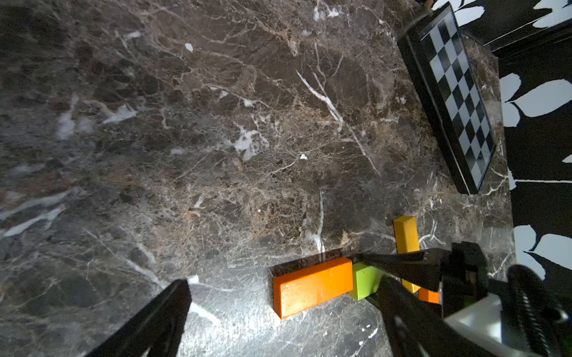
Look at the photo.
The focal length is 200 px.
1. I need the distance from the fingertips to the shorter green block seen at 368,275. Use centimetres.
That's about 17.2 centimeters.
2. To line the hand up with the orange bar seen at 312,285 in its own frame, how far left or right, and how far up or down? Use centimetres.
Go 3.0 centimeters to the right and 8.7 centimeters down.
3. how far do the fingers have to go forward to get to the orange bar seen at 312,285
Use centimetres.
That'd be 6.2 centimeters.
